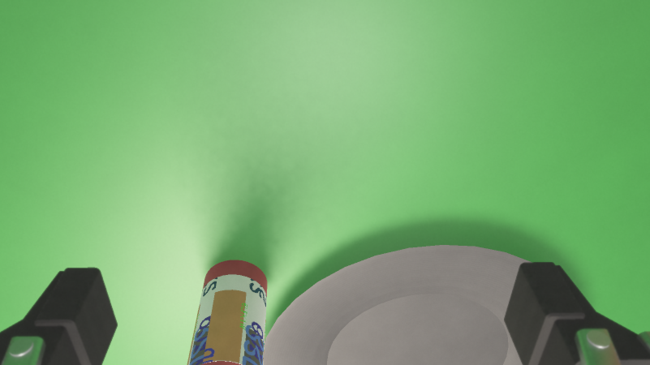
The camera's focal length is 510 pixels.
Input: distance gripper fingertips→the plate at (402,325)? (in metres) Answer in a sentence.
Output: The gap between the jaw tips and the plate is about 0.267 m.
Input: Tell me the sideways distance I'd have to cover to line up with the bottle. (in metres) Answer in a sentence.
Output: The left/right gap between the gripper fingers and the bottle measures 0.048 m left.
Input: tcp to the bottle along the approach axis, how far
(in metres) Answer in a sentence.
Output: The approach-axis offset between the TCP and the bottle is 0.104 m.
